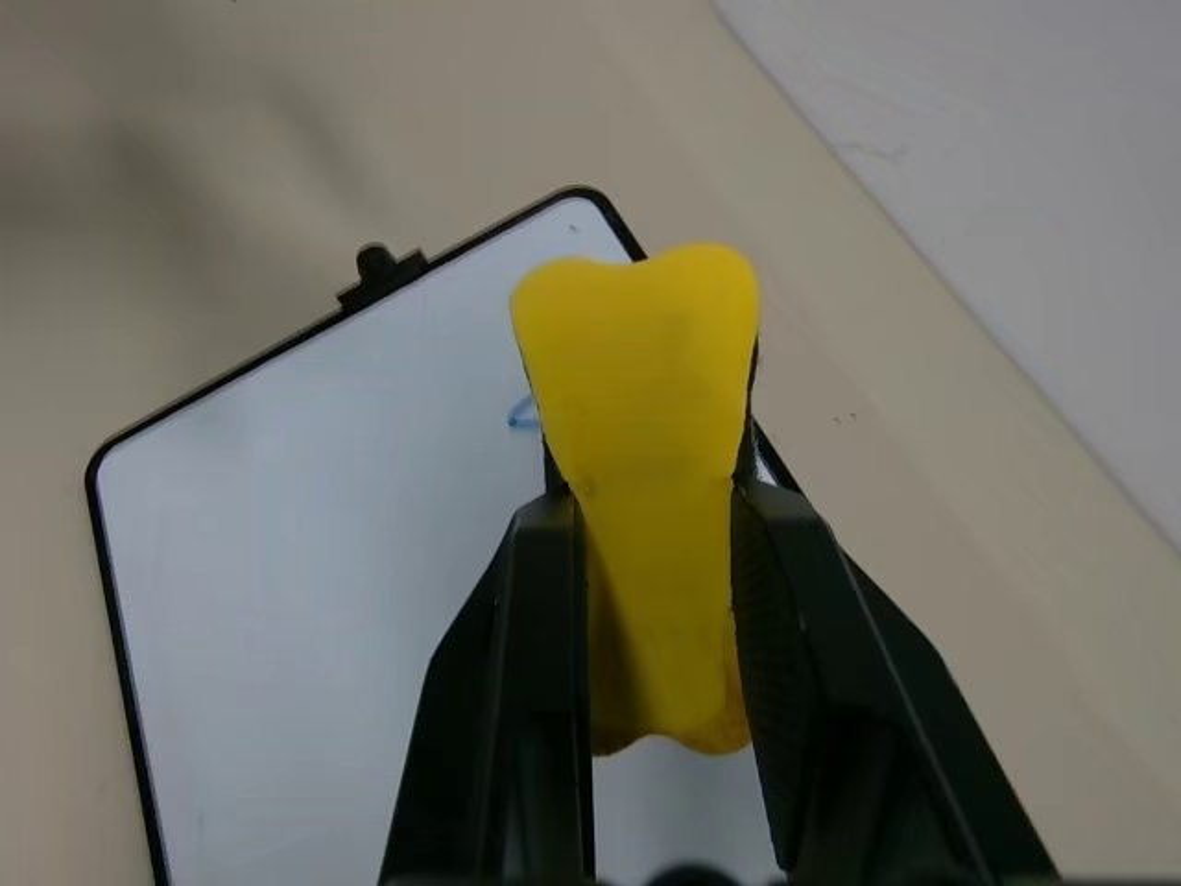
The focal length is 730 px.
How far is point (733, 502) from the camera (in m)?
0.092
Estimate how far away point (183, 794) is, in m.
0.208
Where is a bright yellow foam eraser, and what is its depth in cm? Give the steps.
Position in the image: (637, 351)
Endpoints: (634, 264), (634, 739)
Size in pixels = 739 − 264 = 475 px
True size ≈ 6.2 cm
Distance from the camera = focal length × true size / size in pixels = 730 × 6.2 / 475 = 9.5 cm
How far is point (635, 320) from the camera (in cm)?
9.8
